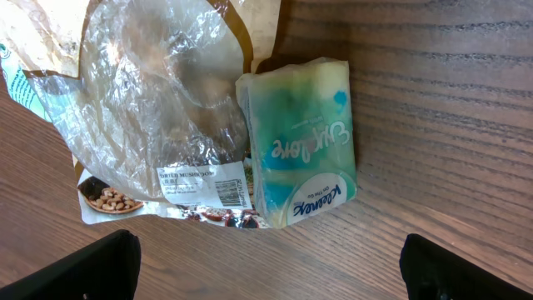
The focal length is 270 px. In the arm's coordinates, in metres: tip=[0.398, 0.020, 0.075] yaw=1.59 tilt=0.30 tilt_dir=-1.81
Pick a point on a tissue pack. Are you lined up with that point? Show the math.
Tissue pack: pixel (304, 142)
Going straight down, the gripper lands at: (286, 198)
Error right in the image ≈ 0.005 m
Error up in the image ≈ 0.024 m
Image right, in the arm's axes = (cos(yaw), sin(yaw)) = (cos(1.59), sin(1.59)) = (-0.019, 1.000)
Image up, in the arm's axes = (-sin(yaw), cos(yaw)) = (-1.000, -0.019)
Move = error right × image right + error up × image up = 0.005 × (-0.019, 1.000) + 0.024 × (-1.000, -0.019) = (-0.024, 0.005) m
Goal = tip + move = (0.398, 0.020) + (-0.024, 0.005) = (0.374, 0.025) m
Distance to move = √((-0.024)² + 0.005²) = 0.025 m
Lined up (within 0.02 m)? 0.025 ≥ 0.02, so no
